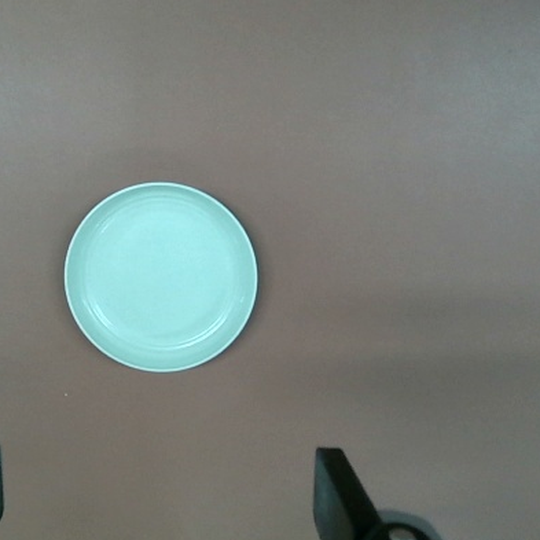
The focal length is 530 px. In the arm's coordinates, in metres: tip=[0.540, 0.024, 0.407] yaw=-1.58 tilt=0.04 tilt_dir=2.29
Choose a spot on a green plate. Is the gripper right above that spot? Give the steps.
Green plate: at (160, 270)
Where the gripper would land: (196, 267)
Error right in the image ≈ -0.039 m
Error up in the image ≈ -0.003 m
Image right, in the arm's axes = (cos(yaw), sin(yaw)) = (cos(-1.58), sin(-1.58)) = (-0.009, -1.000)
Image up, in the arm's axes = (-sin(yaw), cos(yaw)) = (1.000, -0.009)
Move = error right · image right + error up · image up = -0.039 · (-0.009, -1.000) + (-0.003) · (1.000, -0.009) = (-0.003, 0.039) m
Target = tip + move = (0.540, 0.024) + (-0.003, 0.039) = (0.537, 0.063) m
Length of the move = √((-0.003)² + 0.039²) = 0.039 m
Lined up (within 0.02 m)? 0.039 ≥ 0.02, so no
